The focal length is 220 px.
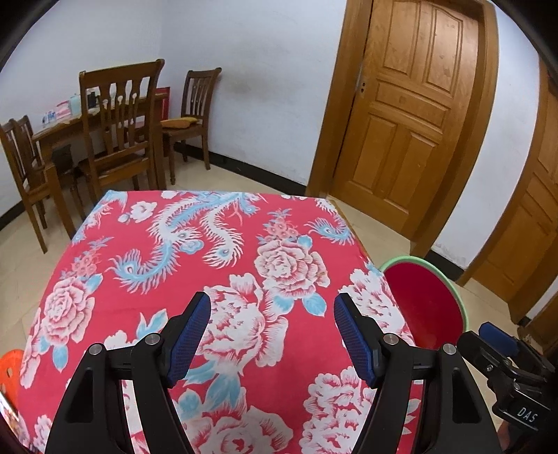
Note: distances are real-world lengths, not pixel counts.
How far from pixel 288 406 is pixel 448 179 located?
1.480 metres

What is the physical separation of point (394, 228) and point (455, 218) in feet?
1.779

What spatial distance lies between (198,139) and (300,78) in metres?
1.146

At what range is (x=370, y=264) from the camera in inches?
13.81

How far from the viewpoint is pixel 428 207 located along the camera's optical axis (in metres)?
1.254

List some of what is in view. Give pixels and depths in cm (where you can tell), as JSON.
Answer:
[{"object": "dining table", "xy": [63, 129]}, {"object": "red flowered tablecloth", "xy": [209, 251], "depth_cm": 32.3}]

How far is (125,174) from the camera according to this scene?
867 millimetres

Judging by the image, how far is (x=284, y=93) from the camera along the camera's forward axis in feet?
4.047

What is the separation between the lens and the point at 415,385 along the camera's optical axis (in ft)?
0.617

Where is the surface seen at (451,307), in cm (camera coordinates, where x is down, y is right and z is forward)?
(15.4, 40.3, 34.9)

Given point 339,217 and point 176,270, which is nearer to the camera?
point 176,270

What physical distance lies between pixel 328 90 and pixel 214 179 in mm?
1118

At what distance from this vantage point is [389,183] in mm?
1383

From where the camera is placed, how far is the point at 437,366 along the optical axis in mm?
55

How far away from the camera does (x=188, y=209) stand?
0.398 metres

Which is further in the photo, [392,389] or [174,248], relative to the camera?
[174,248]

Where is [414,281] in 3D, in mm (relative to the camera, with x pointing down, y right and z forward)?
(101, 335, 432)

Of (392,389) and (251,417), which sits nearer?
(392,389)
